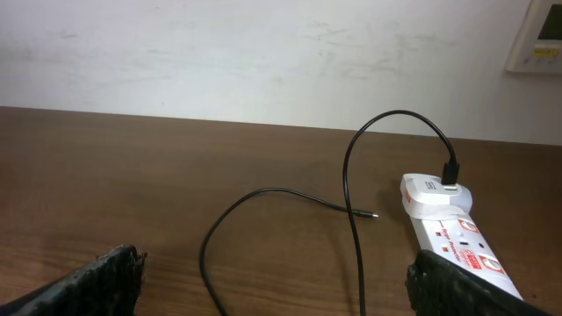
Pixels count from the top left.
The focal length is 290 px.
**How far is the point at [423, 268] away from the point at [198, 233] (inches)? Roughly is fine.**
They're about 12 inches apart.

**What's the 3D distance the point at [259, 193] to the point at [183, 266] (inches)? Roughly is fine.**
Just about 6 inches.

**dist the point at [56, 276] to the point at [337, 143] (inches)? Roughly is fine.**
Around 18 inches.

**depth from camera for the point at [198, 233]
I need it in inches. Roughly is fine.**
About 13 inches from the camera.

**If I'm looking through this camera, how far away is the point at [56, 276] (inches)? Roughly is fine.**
Around 11 inches.

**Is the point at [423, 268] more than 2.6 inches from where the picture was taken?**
Yes.

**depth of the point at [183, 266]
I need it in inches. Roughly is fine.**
Estimated at 12 inches.

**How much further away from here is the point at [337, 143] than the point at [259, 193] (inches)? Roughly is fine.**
6 inches farther.

